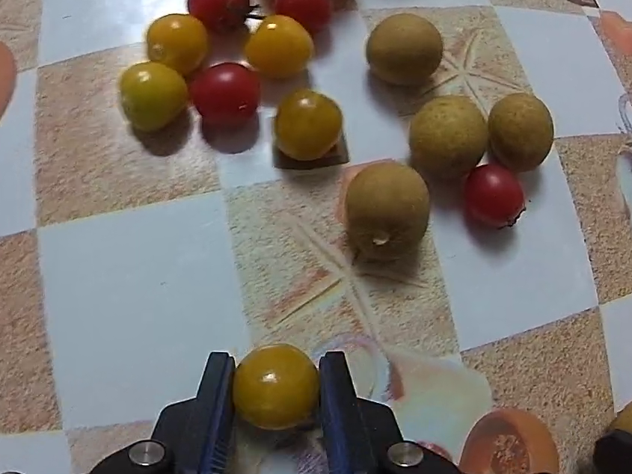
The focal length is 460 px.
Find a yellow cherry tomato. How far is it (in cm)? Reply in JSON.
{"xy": [274, 386], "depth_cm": 11.0}
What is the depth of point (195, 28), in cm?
13.9
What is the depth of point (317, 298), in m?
0.138
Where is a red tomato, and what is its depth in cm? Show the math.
Location: (225, 93)
Edges: (190, 94), (259, 94)
Size in pixels = 259 − 190 = 69 px
Real size ≈ 2.2 cm
Depth = focal length × real size / size in pixels = 460 × 2.2 / 69 = 14.7 cm
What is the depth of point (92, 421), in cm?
12.7
